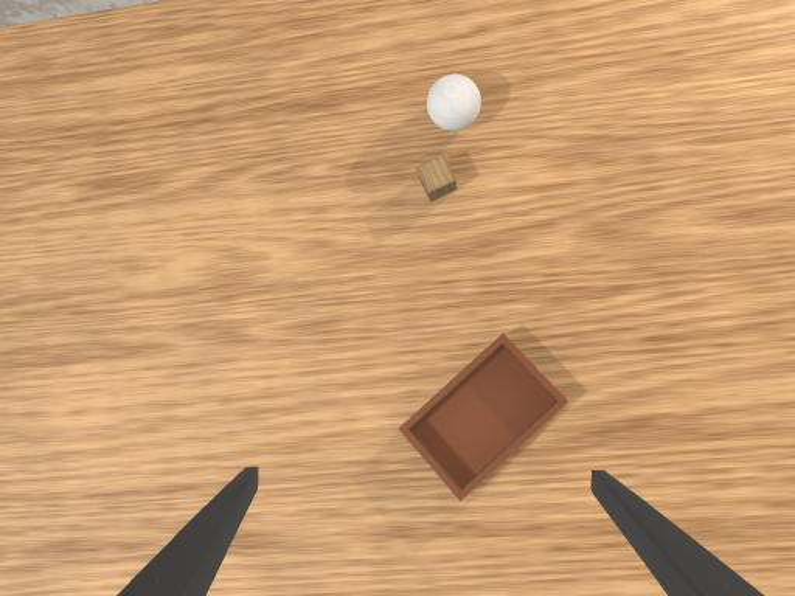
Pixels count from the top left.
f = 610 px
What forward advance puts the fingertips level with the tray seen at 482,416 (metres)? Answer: 0.291 m
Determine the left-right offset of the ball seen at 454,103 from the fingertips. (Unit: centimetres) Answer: Right: 4.1 cm
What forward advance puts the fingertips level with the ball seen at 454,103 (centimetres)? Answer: 32.9 cm
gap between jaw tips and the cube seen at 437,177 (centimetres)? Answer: 34.6 cm
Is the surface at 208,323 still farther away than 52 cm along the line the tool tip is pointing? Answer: No
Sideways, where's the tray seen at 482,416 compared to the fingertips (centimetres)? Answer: Right: 6.0 cm
